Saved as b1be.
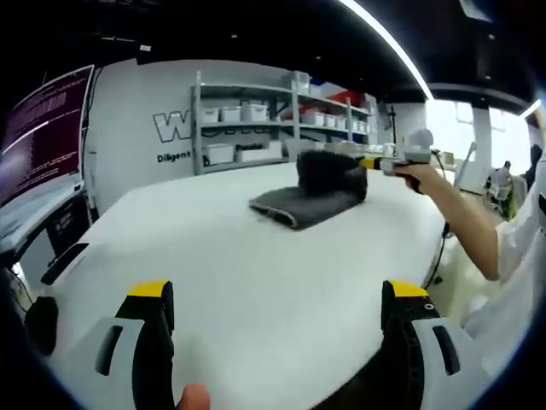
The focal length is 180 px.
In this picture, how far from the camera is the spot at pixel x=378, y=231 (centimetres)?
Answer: 27.2 cm
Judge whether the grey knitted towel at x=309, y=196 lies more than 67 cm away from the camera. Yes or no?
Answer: no
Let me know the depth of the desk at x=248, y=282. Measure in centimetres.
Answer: 18.5 cm
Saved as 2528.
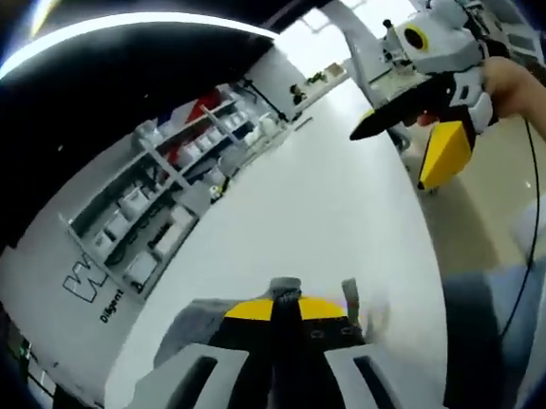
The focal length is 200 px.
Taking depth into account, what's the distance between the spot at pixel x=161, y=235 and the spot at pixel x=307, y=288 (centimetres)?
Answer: 296.3 cm
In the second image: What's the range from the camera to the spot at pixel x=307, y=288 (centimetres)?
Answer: 19.7 cm
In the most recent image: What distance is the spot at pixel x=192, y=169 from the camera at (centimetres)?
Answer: 351.2 cm
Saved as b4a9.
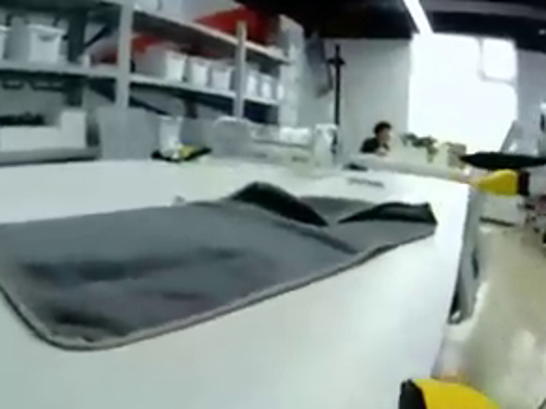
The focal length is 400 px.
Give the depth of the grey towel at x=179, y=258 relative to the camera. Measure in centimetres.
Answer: 39.7 cm
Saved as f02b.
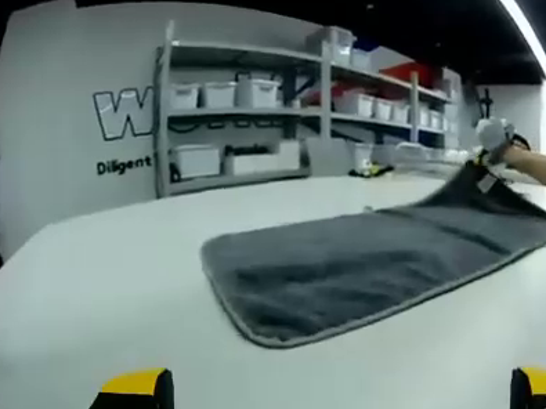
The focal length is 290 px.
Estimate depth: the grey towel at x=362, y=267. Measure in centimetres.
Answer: 32.6 cm
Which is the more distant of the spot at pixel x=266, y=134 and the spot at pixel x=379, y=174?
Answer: the spot at pixel x=266, y=134
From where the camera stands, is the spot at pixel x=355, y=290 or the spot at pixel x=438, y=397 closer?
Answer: the spot at pixel x=438, y=397
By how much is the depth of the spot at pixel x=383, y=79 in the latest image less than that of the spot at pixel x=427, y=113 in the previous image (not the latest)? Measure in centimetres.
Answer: 251.9 cm
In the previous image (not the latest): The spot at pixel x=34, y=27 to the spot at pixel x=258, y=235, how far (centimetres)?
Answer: 228.1 cm
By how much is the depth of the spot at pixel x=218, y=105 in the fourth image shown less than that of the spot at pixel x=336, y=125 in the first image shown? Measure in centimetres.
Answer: 91.1 cm
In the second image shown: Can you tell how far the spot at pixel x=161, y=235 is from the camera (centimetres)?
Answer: 261.0 cm
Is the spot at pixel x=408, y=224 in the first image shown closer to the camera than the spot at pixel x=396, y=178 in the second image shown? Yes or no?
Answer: no
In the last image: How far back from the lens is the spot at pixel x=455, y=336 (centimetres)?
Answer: 18.3 cm
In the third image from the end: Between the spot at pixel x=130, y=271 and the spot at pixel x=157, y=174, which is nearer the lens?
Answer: the spot at pixel x=130, y=271
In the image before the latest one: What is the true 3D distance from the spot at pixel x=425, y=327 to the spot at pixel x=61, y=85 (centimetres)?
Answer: 328.4 cm
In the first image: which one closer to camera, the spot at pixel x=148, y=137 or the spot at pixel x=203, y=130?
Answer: the spot at pixel x=148, y=137
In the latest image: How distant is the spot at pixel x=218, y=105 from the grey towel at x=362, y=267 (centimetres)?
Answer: 234.6 cm
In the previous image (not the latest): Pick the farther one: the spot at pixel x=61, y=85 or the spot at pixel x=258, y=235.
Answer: the spot at pixel x=61, y=85
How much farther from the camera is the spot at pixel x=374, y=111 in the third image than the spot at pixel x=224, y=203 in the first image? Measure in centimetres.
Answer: 567.1 cm
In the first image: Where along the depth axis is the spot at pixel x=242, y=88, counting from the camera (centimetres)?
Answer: 219.8 cm
